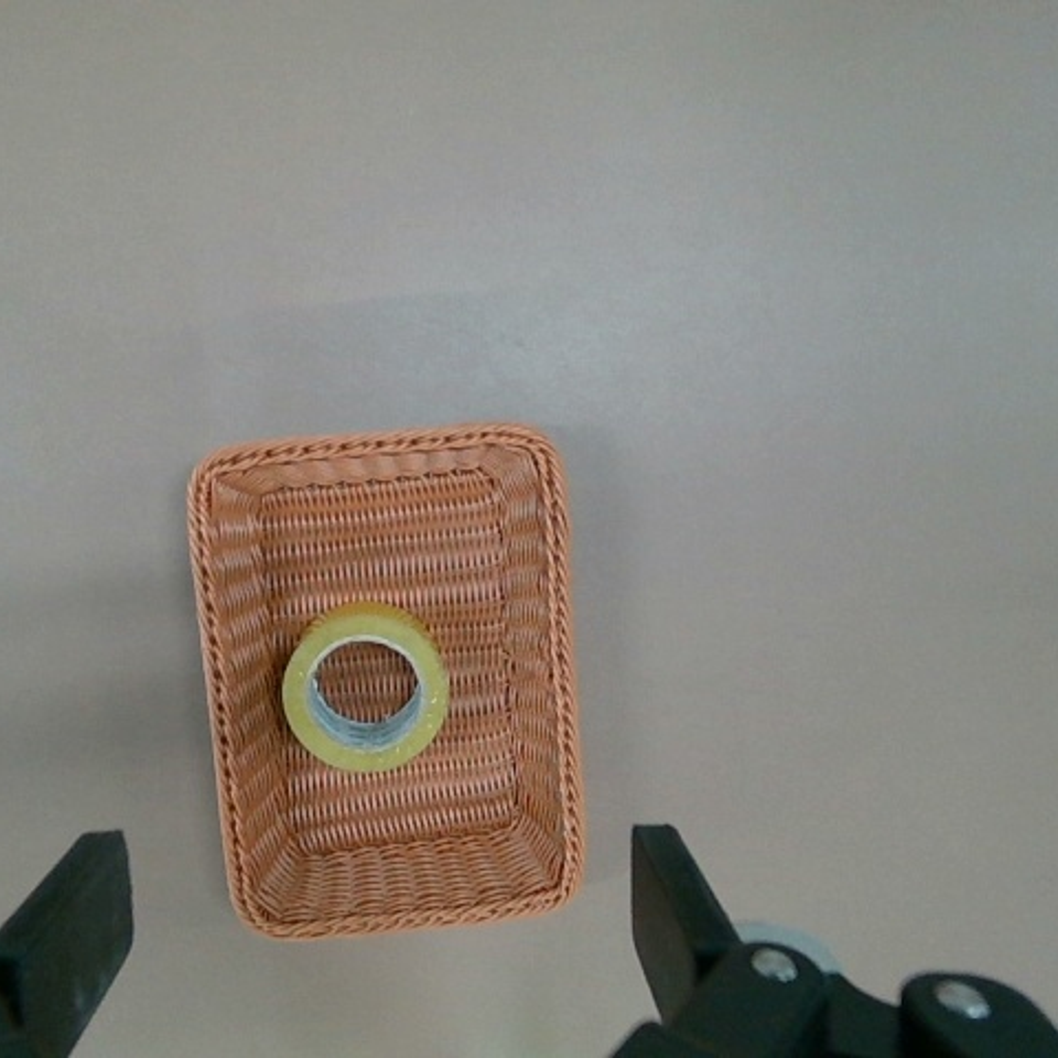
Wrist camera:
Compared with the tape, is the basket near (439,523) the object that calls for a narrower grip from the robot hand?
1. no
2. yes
1
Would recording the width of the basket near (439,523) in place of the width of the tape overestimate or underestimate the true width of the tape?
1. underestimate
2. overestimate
2
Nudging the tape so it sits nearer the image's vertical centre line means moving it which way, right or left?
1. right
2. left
1
